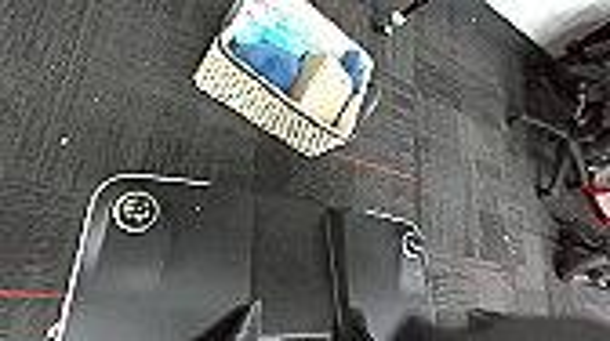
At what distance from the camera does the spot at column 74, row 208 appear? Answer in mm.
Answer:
Its depth is about 632 millimeters.
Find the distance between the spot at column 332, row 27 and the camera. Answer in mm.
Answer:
853 millimeters or so.
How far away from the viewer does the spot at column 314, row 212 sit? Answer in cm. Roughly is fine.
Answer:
Its depth is about 66 centimeters.
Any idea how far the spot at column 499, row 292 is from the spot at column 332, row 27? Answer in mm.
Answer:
They're about 1224 millimeters apart.
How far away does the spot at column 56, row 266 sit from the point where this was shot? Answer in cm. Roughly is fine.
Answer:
60 centimeters from the camera.
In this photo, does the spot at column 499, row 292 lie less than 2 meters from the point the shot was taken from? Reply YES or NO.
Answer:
YES
